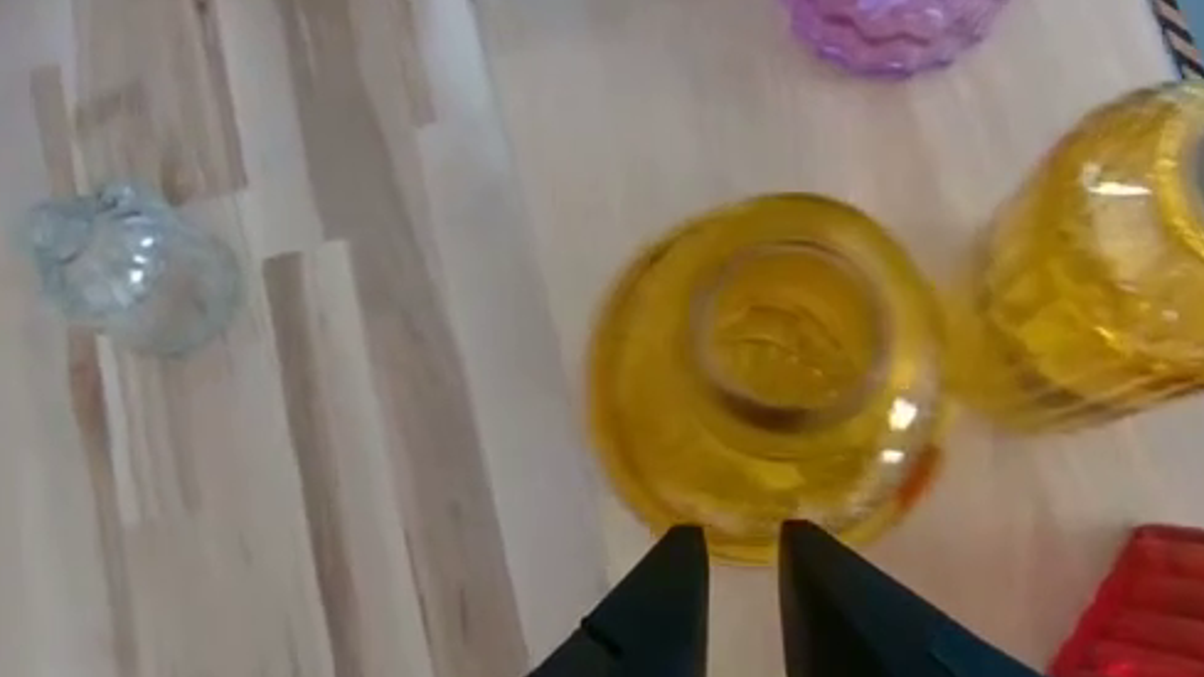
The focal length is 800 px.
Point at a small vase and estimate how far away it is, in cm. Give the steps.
Pixel: (139, 272)
Opposite edges: (103, 330), (161, 197)
Size in pixels = sqrt((161 - 103)**2 + (330 - 197)**2) = 145 px
Real size ~ 6.5 cm
Depth = focal length * real size / size in pixels = 800 * 6.5 / 145 = 35.9 cm
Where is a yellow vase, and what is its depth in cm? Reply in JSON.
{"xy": [1168, 267], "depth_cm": 14.4}
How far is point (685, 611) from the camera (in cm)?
7.8
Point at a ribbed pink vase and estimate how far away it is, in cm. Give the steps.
Pixel: (887, 25)
Opposite edges: (791, 27), (988, 27)
Size in pixels = 988 - 791 = 197 px
Real size ~ 5.5 cm
Depth = focal length * real size / size in pixels = 800 * 5.5 / 197 = 22.3 cm
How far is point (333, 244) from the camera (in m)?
0.393
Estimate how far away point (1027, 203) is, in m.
0.173
